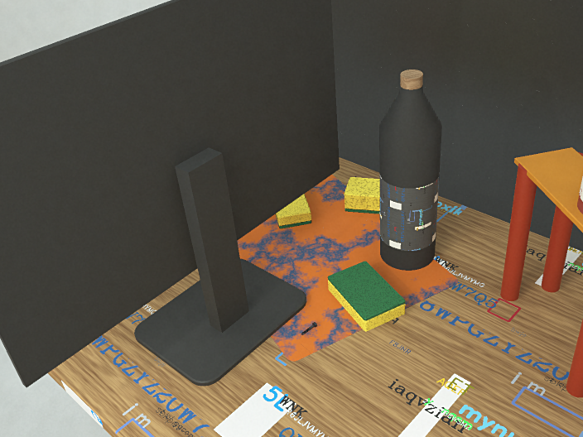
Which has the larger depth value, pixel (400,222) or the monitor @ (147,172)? pixel (400,222)
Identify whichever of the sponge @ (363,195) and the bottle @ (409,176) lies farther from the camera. the sponge
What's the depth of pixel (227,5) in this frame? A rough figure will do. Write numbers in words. seven hundred fifty-two millimetres
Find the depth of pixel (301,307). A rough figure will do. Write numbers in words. nine hundred fifty-three millimetres
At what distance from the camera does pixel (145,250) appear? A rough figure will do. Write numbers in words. seven hundred ninety millimetres
